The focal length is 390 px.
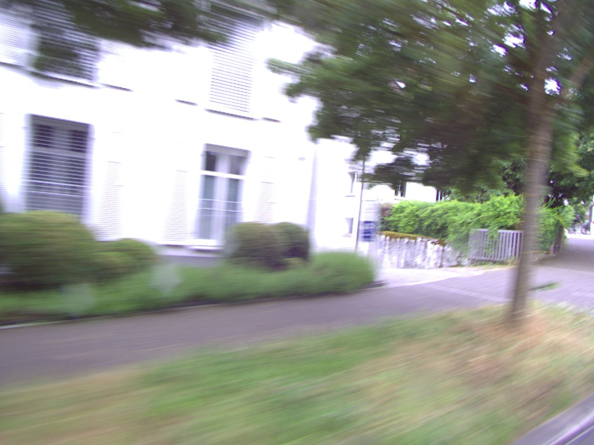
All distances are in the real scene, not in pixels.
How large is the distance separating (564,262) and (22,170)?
1588 cm

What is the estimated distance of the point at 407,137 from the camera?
24.3 ft

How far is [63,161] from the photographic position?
7.62m

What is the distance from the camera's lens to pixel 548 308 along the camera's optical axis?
5.98 m

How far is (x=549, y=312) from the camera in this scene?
5715mm

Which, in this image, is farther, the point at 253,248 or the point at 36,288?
the point at 253,248

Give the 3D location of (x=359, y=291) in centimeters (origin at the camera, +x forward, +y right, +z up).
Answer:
(738, 117, -126)

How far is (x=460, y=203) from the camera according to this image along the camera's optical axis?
16.0 metres

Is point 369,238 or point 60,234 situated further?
point 369,238

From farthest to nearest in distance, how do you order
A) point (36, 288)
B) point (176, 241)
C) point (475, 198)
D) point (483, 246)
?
point (475, 198), point (483, 246), point (176, 241), point (36, 288)

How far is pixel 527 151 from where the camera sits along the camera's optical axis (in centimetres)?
464

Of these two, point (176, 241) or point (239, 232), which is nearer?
point (239, 232)

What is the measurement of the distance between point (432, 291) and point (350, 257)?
1.69 m

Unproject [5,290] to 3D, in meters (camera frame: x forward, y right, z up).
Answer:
(5.39, -4.18, -0.93)

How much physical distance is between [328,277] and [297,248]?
3.66 ft

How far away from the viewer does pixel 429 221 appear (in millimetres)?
17381

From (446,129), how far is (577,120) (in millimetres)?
1614

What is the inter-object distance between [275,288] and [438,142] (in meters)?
3.71

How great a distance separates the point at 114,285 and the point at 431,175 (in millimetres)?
5641

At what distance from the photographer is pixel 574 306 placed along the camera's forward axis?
6308mm

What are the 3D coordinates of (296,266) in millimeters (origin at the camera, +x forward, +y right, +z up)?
(7379, -21, -802)

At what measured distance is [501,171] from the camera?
56.8 feet

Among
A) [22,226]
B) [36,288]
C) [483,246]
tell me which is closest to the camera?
[22,226]
